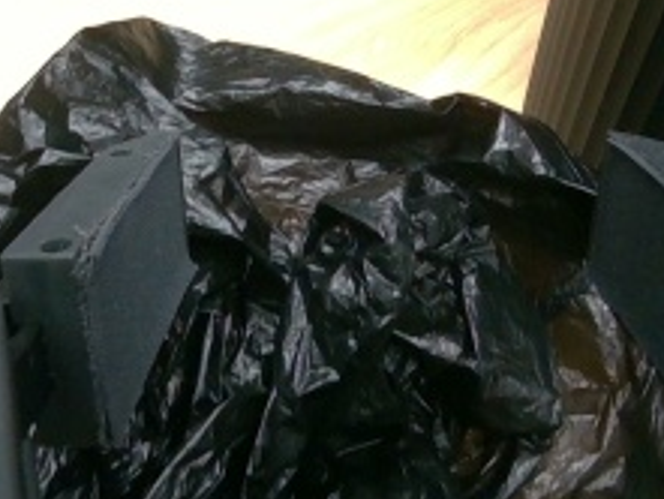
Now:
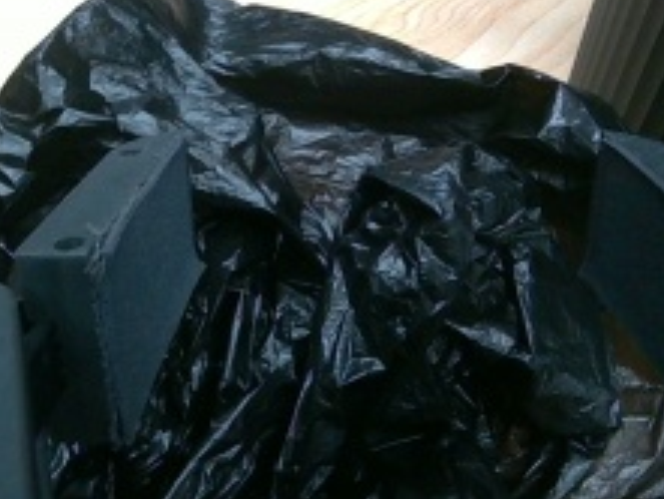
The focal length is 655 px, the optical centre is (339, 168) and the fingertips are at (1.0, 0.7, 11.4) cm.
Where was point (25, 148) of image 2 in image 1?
[10, 187]
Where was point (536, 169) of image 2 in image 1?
[487, 189]
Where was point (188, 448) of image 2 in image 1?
[166, 457]
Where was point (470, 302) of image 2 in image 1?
[422, 314]
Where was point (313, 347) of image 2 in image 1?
[278, 361]
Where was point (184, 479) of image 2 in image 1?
[160, 484]
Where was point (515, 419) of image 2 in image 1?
[468, 421]
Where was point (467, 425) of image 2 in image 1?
[424, 428]
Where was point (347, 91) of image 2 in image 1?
[308, 122]
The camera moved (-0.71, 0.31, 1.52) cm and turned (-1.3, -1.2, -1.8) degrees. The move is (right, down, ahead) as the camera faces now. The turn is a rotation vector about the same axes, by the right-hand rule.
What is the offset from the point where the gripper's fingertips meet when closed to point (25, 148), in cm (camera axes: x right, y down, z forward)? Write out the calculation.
In image 1: (10, 187)
Lens distortion: small
With the camera's turn undone = (10, 187) rotated by (1.3, 1.2, 1.8) degrees = (27, 162)
Shift in y = 162 − 148 = 14 px
Pixels from centre = 162 − 168 = -6 px
Depth = (focal length × move down − pixels from centre × move ahead) / shift = (655 × 0.31 − (-6) × 1.52) / 14 = (203.05 − (-9.12)) / 14 = 212.17 / 14 = 15.2 cm
Right of the camera = (x − centre x) × depth / focal length = (25 − 339) × 15.2 / 655 = -7.3 cm
Down from the camera = (y − centre y) × depth / focal length = (148 − 168) × 15.2 / 655 = -0.5 cm
From the fingertips = (right, down, depth) − fingertips = (-7.3, -0.5, 15.2) − (1.0, 0.7, 11.4) = (-8.3, -1.2, 3.8) cm
Would closing now pinch that exact spot? no
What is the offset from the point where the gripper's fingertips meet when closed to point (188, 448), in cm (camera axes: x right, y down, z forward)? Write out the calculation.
In image 1: (166, 457)
Lens distortion: small
With the camera's turn undone = (166, 457) rotated by (1.3, 1.2, 1.8) degrees = (174, 433)
Shift in y = 433 − 448 = -15 px
Pixels from centre = 433 − 168 = 265 px
Depth = (focal length × move down − pixels from centre × move ahead) / shift = (655 × 0.31 − 265 × 1.52) / (-15) = (203.05 − 402.8) / (-15) = -199.75 / (-15) = 13.3 cm
Right of the camera = (x − centre x) × depth / focal length = (188 − 339) × 13.3 / 655 = -3.1 cm
Down from the camera = (y − centre y) × depth / focal length = (448 − 168) × 13.3 / 655 = 5.7 cm
From the fingertips = (right, down, depth) − fingertips = (-3.1, 5.7, 13.3) − (1.0, 0.7, 11.4) = (-4.1, 5.0, 1.9) cm
Would closing now pinch that exact spot? no
